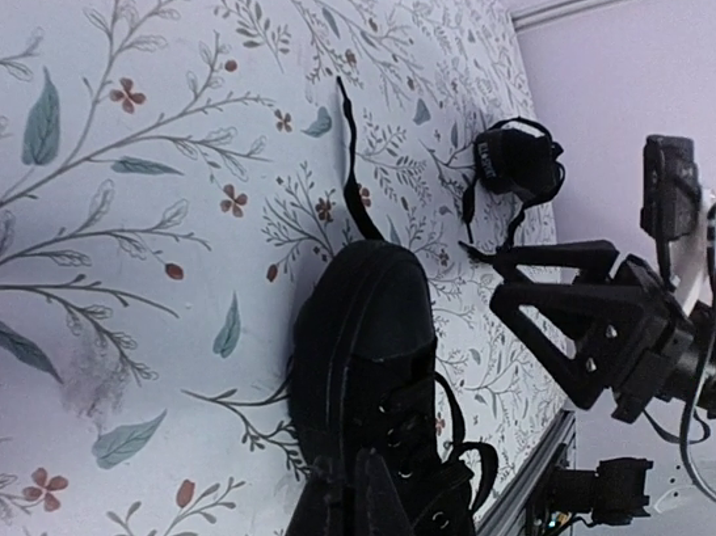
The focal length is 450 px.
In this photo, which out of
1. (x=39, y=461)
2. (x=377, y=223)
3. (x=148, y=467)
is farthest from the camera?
(x=377, y=223)

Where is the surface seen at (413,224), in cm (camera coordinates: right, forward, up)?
(3.8, 30.1, 2.9)

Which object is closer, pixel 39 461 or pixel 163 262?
pixel 39 461

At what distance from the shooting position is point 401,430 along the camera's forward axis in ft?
0.599

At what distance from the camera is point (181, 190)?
16.1 centimetres

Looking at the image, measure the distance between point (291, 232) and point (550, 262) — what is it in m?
0.157

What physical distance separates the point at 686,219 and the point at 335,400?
0.633ft

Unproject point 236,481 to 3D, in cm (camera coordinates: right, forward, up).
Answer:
(-4.9, 16.5, -8.8)

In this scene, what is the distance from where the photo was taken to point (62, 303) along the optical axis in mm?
120

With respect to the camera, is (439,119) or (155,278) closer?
(155,278)

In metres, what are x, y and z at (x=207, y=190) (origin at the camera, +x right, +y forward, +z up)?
(-0.060, 0.170, 0.031)

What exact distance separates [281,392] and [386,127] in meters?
0.183

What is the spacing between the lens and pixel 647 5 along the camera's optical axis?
58.8cm

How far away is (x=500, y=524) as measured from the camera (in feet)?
1.291

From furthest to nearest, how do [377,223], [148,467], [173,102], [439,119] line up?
[439,119] > [377,223] > [173,102] > [148,467]

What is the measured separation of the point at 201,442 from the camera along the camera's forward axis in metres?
0.155

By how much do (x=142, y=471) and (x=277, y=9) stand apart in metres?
0.228

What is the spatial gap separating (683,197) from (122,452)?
26.7 cm

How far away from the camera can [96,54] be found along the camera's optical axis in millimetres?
131

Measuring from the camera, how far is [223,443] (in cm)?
16.3

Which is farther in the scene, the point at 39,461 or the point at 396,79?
the point at 396,79

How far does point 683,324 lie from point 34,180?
27.4 centimetres

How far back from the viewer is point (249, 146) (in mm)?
191
